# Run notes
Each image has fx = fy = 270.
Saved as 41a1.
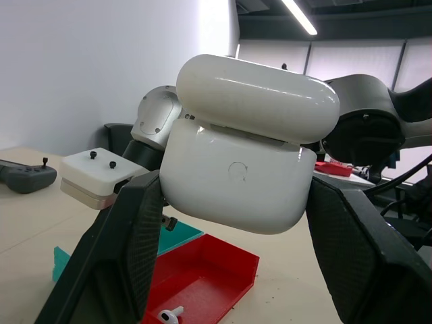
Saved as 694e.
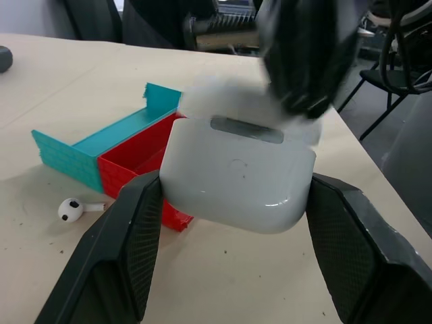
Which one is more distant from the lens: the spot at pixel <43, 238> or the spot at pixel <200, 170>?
The spot at pixel <43, 238> is deeper.
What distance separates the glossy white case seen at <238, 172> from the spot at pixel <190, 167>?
Close to 1.6cm.
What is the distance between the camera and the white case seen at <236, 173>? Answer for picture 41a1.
8.7cm, roughly.
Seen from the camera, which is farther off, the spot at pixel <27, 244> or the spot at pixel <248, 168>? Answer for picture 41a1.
My answer is the spot at pixel <27, 244>.
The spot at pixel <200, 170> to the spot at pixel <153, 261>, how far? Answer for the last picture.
That's roughly 3.2cm.
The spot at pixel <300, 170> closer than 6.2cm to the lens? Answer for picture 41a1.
no
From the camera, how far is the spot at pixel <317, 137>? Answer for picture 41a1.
I'd estimate 8.3cm.
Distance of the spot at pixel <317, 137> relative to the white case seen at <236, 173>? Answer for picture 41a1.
Estimated: 2.8cm.
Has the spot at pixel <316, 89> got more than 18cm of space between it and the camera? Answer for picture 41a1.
no
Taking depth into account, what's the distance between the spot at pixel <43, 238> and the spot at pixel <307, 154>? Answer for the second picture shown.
Roughly 20.6cm.
